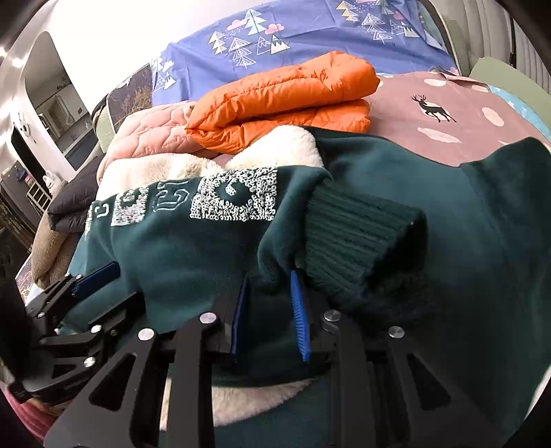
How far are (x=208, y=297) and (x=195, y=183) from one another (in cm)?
7.1

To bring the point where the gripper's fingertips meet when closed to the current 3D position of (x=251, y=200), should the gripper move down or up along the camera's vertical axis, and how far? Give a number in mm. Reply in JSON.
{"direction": "up", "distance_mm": 50}

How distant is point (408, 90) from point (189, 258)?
0.567 metres

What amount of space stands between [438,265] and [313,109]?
20.5 cm

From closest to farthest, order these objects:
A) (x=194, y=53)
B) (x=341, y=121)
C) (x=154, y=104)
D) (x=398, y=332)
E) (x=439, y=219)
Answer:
(x=398, y=332) < (x=439, y=219) < (x=341, y=121) < (x=194, y=53) < (x=154, y=104)

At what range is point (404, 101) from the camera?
335mm

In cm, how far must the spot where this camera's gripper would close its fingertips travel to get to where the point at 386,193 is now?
10.2

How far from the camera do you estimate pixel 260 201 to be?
0.115 m

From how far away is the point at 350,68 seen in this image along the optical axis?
189 millimetres

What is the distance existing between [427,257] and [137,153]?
0.356 metres

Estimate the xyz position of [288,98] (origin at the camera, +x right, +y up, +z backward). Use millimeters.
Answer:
(16, 136, -198)

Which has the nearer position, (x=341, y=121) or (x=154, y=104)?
(x=341, y=121)

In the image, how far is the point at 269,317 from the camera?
0.345ft

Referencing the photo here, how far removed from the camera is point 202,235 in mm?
117

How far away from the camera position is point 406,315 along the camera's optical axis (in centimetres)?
8.9

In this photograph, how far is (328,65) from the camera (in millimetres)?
207

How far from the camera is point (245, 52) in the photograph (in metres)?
0.682

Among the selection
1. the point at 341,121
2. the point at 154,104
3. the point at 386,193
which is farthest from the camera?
the point at 154,104

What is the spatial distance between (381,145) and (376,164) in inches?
0.94

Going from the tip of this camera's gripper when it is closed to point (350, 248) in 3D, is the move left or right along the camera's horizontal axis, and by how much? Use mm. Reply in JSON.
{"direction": "right", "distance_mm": 33}

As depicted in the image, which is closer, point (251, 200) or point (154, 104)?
point (251, 200)

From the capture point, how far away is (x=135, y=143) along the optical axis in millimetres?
268

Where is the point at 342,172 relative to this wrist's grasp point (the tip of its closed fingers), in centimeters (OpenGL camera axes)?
(5.6, 8.0, -3.4)

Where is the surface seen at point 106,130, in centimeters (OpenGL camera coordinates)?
(-115.0, 65.8, -101.8)

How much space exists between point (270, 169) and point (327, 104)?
0.159 metres

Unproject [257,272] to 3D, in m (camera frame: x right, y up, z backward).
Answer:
(-0.008, -0.026, -0.114)
